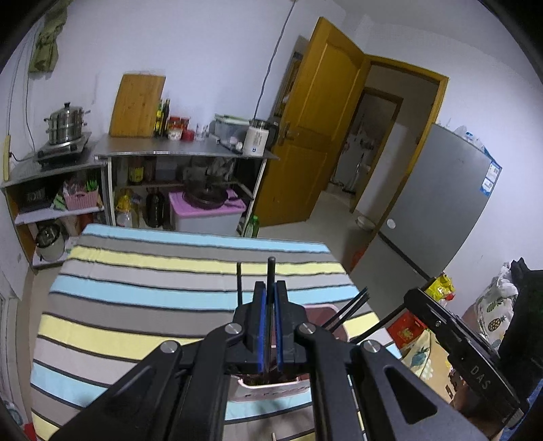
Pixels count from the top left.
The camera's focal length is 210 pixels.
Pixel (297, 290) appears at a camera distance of 47 cm.
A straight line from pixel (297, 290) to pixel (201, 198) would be 108 cm long.
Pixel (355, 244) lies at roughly 229 cm from the camera.
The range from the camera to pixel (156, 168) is 127 cm.
